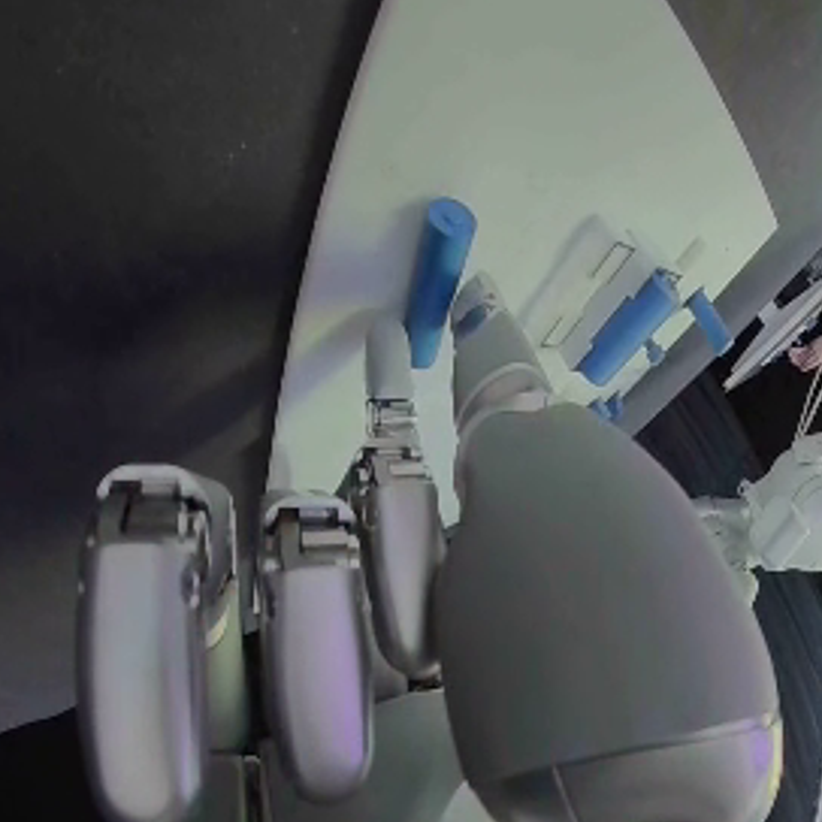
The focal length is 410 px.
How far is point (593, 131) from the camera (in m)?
0.12
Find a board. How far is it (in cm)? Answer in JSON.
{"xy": [509, 61], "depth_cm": 8.5}
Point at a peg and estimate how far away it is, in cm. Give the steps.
Position in the image: (439, 276)
Edges: (418, 368), (455, 200)
Apparent size = √((455 − 418)² + (368 − 200)²) = 172 px
True size ≈ 4.9 cm
Depth = focal length × true size ÷ apparent size = 410 × 4.9 ÷ 172 = 11.7 cm
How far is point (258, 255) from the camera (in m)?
0.09
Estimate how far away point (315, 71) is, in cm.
6.8
